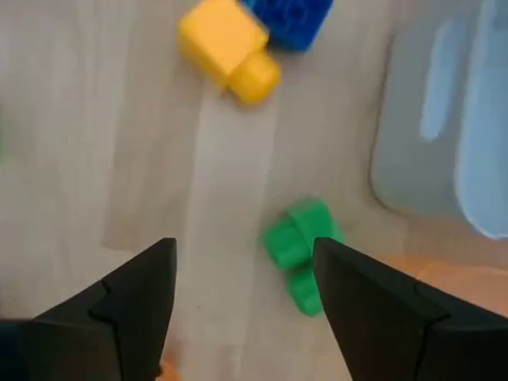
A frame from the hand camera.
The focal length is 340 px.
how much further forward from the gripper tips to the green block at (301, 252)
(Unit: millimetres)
66 millimetres

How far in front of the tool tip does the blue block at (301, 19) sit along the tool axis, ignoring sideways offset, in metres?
0.11 metres

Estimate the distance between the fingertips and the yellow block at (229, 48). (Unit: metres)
0.11 metres

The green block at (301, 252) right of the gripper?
yes

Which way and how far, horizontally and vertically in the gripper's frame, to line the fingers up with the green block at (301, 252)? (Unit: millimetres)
38 millimetres to the right; 39 millimetres down

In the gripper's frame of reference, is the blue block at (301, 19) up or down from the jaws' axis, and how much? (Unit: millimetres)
79 millimetres up

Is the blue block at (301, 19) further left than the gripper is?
no

